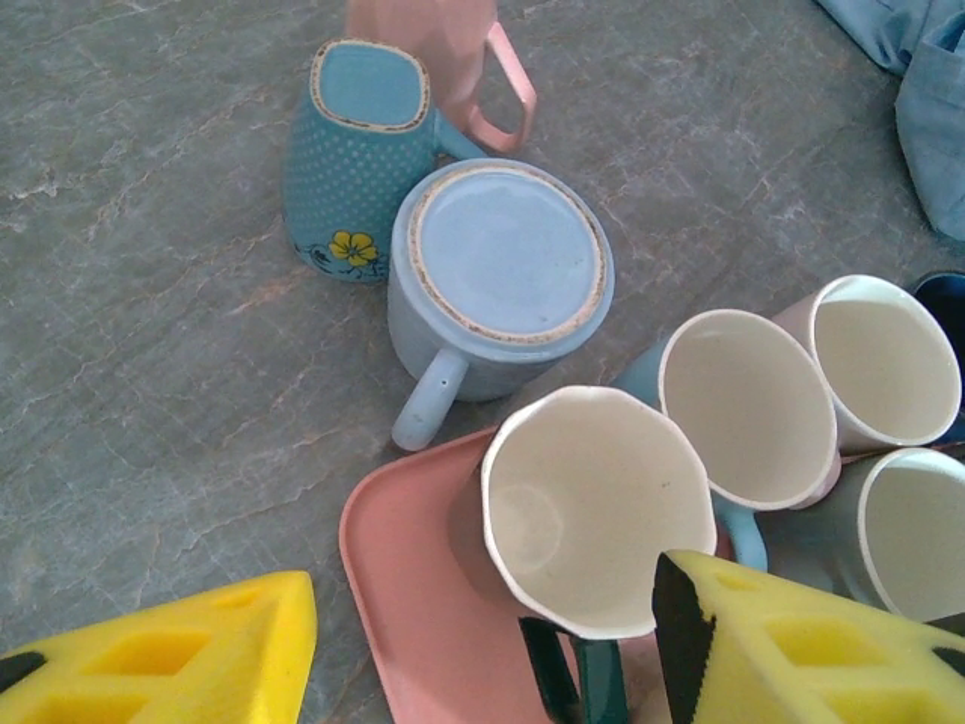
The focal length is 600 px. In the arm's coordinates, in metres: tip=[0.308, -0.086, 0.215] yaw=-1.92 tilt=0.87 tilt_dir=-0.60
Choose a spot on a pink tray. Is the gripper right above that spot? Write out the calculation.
Pink tray: at (438, 610)
Where the gripper would land: (370, 596)
Error right in the image ≈ 0.033 m
Error up in the image ≈ -0.006 m
Image right, in the arm's axes = (cos(yaw), sin(yaw)) = (cos(-1.92), sin(-1.92)) = (-0.342, -0.940)
Image up, in the arm's axes = (-sin(yaw), cos(yaw)) = (0.940, -0.342)
Move = error right × image right + error up × image up = 0.033 × (-0.342, -0.940) + (-0.006) × (0.940, -0.342) = (-0.017, -0.029) m
Target = tip + move = (0.308, -0.086) + (-0.017, -0.029) = (0.291, -0.115) m
Length of the move = √((-0.017)² + (-0.029)²) = 0.034 m
Lined up (within 0.02 m)? 0.034 ≥ 0.02, so no
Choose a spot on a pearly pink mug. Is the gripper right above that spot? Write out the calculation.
Pearly pink mug: at (447, 33)
Where the gripper would land: (370, 596)
Error right in the image ≈ 0.014 m
Error up in the image ≈ 0.249 m
Image right, in the arm's axes = (cos(yaw), sin(yaw)) = (cos(-1.92), sin(-1.92)) = (-0.342, -0.940)
Image up, in the arm's axes = (-sin(yaw), cos(yaw)) = (0.940, -0.342)
Move = error right × image right + error up × image up = 0.014 × (-0.342, -0.940) + 0.249 × (0.940, -0.342) = (0.229, -0.098) m
Target = tip + move = (0.308, -0.086) + (0.229, -0.098) = (0.537, -0.184) m
Length of the move = √(0.229² + (-0.098)²) = 0.249 m
Lined up (within 0.02 m)? 0.249 ≥ 0.02, so no
